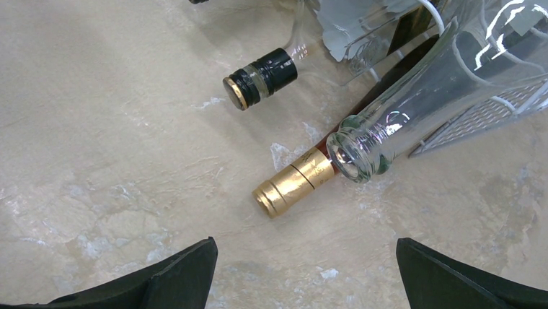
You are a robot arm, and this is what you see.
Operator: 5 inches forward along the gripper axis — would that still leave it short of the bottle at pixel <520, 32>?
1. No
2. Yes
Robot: 1. No
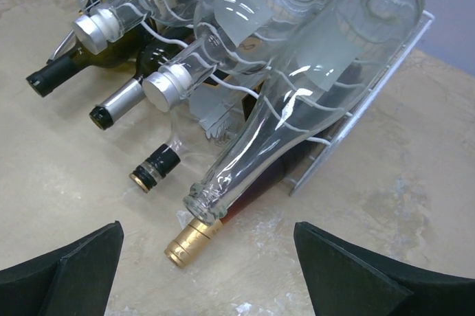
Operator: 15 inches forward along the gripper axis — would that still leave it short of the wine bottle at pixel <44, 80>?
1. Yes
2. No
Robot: 2. No
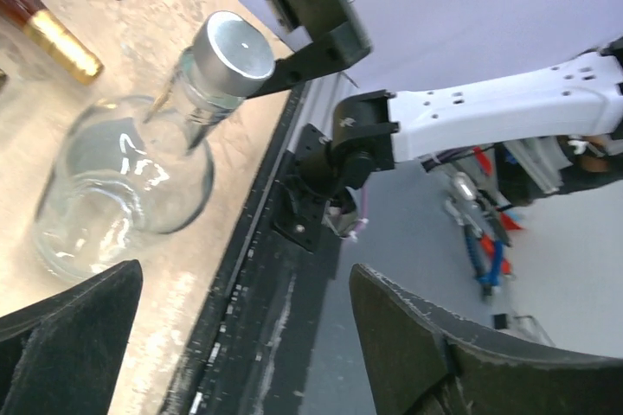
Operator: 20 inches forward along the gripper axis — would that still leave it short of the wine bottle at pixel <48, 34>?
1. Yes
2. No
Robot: 2. No
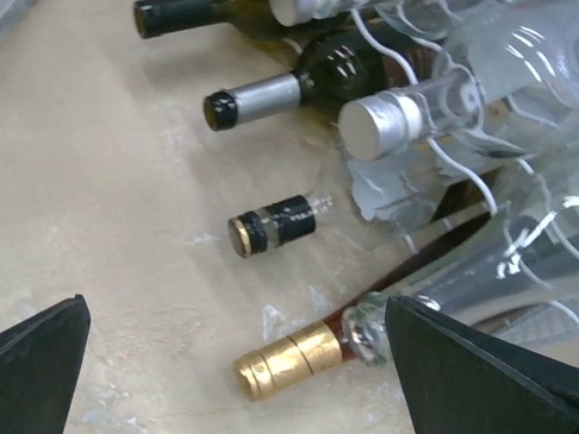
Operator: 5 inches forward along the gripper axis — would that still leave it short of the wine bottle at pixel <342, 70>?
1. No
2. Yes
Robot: 2. Yes
